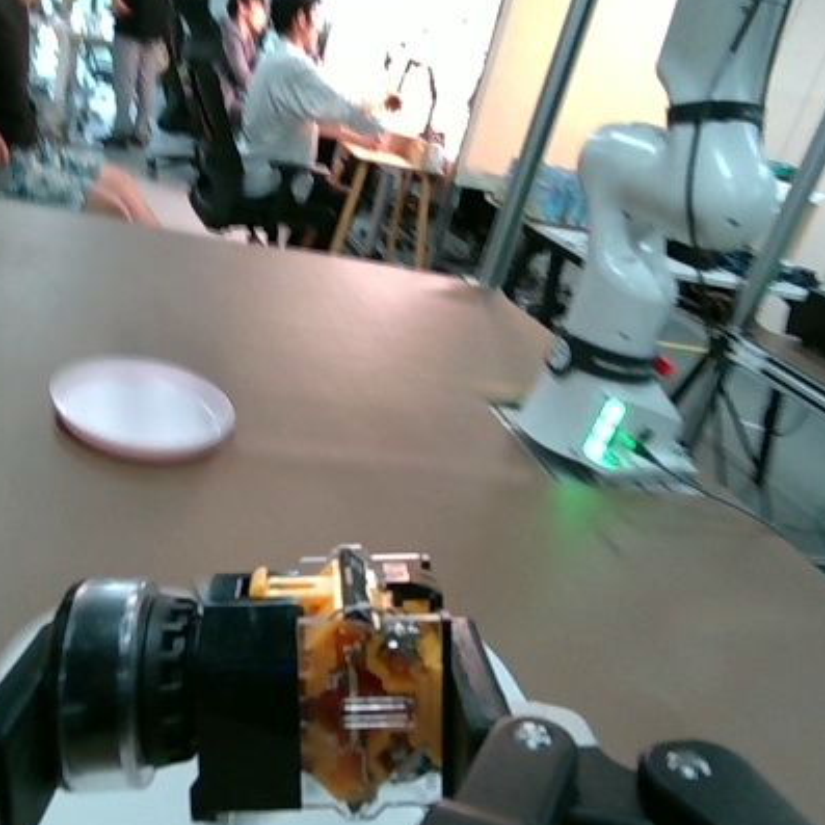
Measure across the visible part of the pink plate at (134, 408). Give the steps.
Actual span ≈ 18.5 cm
Edges: (55, 409), (231, 409)
Apparent span = 231 - 55 = 176 px
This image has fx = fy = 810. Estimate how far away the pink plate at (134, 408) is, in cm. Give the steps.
Depth = focal length · actual span / apparent span = 810 · 18.5 / 176 = 85.1 cm
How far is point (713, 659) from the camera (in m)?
0.689
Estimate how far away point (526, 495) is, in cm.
88.4
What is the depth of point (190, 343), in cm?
105.7
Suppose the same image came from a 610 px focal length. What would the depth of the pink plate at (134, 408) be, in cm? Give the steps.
Depth = focal length · actual span / apparent span = 610 · 18.5 / 176 = 64.1 cm
